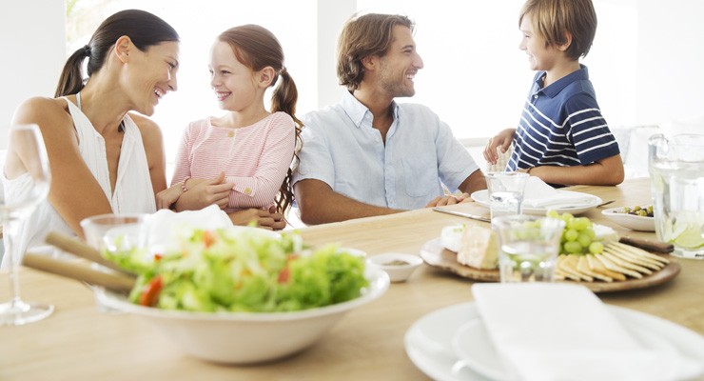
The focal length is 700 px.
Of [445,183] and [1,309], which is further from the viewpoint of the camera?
[445,183]

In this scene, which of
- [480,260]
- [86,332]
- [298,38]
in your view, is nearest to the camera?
[86,332]

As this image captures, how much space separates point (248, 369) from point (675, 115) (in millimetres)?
5893

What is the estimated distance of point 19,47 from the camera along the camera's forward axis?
12.3 ft

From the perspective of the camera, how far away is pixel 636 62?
6199 mm

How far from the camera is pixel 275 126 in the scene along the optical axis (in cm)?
244

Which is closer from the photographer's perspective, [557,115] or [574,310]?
[574,310]

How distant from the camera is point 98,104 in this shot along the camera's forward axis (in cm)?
215

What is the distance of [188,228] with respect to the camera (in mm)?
856

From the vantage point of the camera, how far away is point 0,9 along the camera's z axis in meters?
3.65

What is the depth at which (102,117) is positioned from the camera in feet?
7.11

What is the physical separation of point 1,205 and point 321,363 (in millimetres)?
503

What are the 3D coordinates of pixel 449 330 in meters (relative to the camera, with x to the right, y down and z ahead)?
(0.12, 0.17, 0.85)

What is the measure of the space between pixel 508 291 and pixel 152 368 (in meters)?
0.42

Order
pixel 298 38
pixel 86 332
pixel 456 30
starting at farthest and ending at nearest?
pixel 456 30 → pixel 298 38 → pixel 86 332

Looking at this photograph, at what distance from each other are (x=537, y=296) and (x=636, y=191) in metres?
1.56

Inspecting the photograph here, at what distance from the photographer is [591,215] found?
1.75m

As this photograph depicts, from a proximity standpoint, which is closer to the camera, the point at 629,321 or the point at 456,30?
the point at 629,321

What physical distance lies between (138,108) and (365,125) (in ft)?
2.94

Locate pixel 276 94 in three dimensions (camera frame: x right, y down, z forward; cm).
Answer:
(-28, -36, 262)

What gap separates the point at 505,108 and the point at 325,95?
2400mm

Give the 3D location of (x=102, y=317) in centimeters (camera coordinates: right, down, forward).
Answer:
(-36, 18, 100)

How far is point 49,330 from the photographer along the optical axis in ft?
3.11
